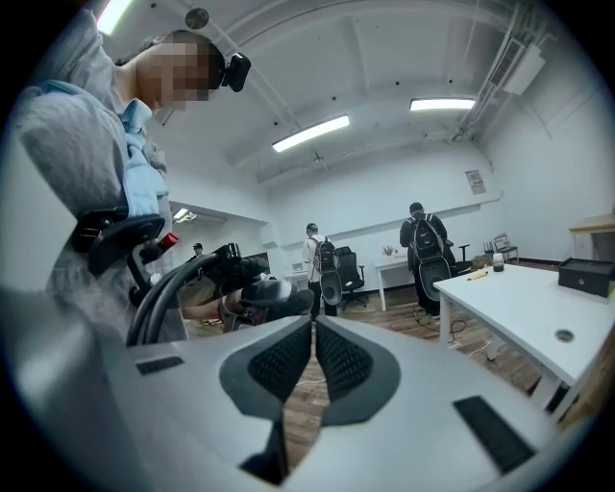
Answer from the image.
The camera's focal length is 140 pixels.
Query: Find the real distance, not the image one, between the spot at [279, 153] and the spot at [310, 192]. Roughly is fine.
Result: 1.1 m
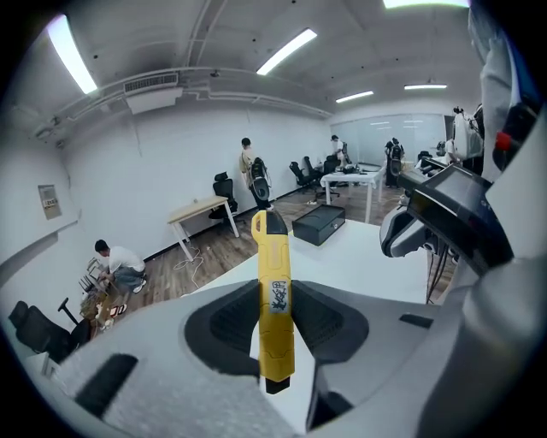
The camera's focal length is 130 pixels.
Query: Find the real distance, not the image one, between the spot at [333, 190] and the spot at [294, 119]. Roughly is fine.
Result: 2.6 m
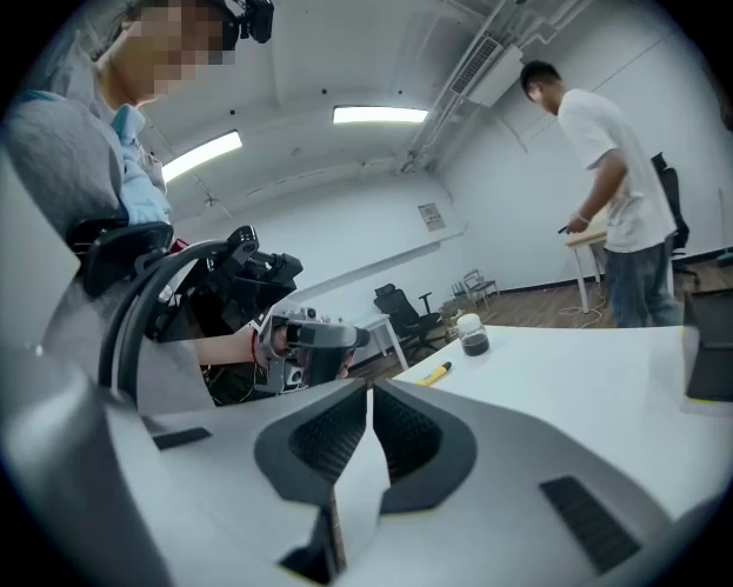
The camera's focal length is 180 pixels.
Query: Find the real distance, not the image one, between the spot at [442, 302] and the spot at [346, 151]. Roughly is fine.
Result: 2.9 m
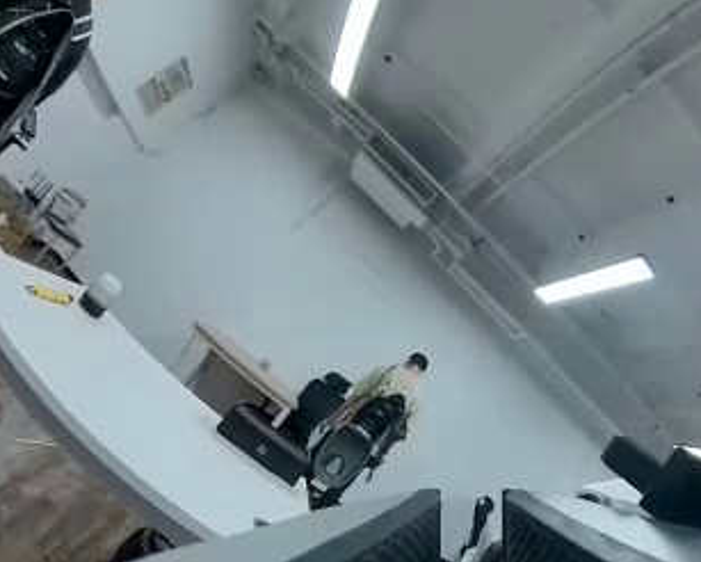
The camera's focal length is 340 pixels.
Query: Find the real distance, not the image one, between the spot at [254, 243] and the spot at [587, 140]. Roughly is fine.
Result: 3.2 m
